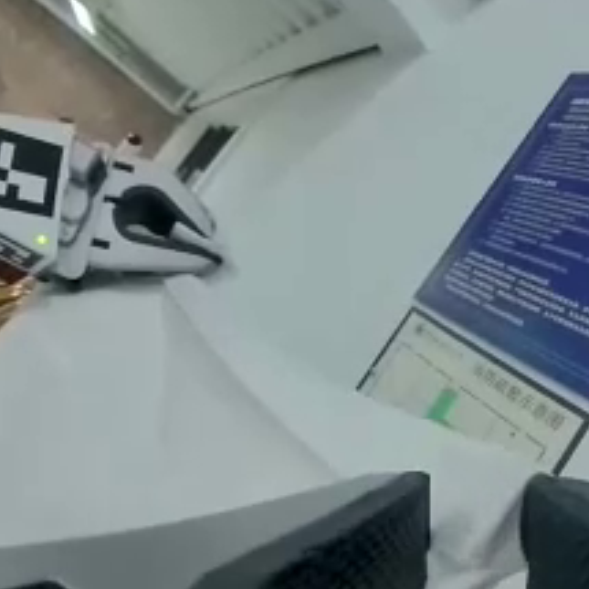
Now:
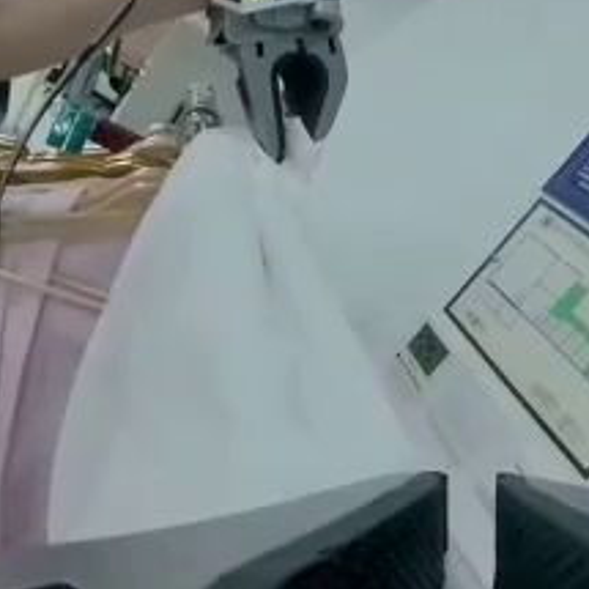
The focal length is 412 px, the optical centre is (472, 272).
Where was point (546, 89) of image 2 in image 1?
[420, 201]
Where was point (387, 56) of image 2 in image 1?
[294, 186]
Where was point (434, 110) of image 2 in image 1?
[328, 234]
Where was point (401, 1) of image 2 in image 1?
[310, 134]
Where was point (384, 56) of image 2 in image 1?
[292, 187]
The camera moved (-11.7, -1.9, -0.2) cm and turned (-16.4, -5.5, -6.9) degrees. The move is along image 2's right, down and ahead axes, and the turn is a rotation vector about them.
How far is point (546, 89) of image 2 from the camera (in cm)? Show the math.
In image 1: (420, 201)
Lens distortion: too large to triangulate
Depth by eye: about 63.8 cm
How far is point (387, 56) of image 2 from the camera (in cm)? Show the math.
In image 1: (294, 186)
Lens distortion: too large to triangulate
Depth by eye: about 100.9 cm
